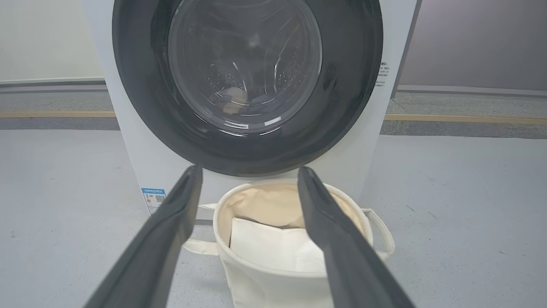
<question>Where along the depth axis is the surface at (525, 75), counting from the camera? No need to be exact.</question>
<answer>131 centimetres</answer>
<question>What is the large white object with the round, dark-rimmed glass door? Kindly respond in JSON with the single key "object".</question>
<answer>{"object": "front-loading washing machine"}</answer>
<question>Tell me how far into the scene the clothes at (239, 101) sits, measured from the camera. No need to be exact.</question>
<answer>56 centimetres</answer>
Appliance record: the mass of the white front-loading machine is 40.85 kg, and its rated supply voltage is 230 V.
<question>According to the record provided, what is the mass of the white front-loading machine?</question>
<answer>The mass of the white front-loading machine is 40.85 kg.</answer>
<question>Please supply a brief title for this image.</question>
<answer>Robot Gripper Before a Laundry Appliance</answer>
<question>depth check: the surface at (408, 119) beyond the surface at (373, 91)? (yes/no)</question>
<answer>yes</answer>
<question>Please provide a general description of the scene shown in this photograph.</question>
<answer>A white front-loading appliance with a large round door stands on a pale grey floor, and a cream-coloured basket with handles sits in front of it. Pale fabric-like material is visible inside the basket. Two dark gripper fingers extend into the view from the bottom edge.</answer>
